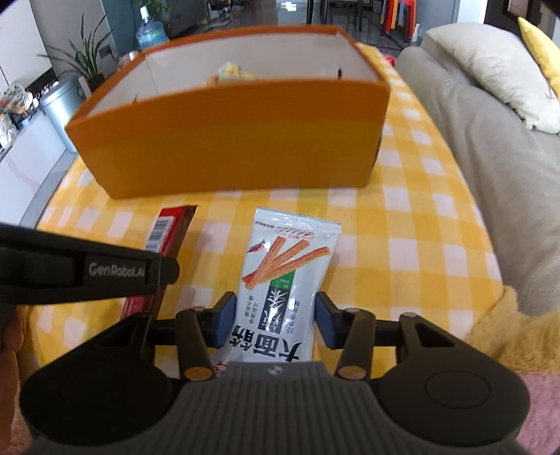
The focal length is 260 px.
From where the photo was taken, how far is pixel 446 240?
8.22 inches

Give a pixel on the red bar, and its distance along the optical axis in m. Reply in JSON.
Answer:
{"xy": [172, 231], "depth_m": 0.175}

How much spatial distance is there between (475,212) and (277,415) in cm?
29.5

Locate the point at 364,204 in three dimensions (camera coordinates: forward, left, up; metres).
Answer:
(0.237, -0.083, 0.029)

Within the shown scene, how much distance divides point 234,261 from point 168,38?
258.7 centimetres

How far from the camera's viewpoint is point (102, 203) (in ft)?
0.88

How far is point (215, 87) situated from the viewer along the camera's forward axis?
0.16 m

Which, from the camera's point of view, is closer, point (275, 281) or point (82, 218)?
point (275, 281)

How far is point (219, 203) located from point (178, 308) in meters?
0.11

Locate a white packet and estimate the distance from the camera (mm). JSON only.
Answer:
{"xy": [280, 280], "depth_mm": 146}

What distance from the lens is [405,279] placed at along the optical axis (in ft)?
0.63

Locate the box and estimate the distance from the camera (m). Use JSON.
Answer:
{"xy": [228, 140], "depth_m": 0.205}

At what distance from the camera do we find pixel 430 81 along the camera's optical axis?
522mm

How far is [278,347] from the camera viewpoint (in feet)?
0.44

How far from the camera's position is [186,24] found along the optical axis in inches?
83.97

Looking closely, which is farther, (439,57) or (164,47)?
(439,57)

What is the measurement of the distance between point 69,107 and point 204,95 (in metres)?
1.34

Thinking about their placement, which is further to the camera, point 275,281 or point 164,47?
point 164,47

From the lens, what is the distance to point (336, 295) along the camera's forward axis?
0.630 feet

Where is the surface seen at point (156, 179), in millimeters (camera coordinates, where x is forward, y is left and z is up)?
(241, 121, 57)
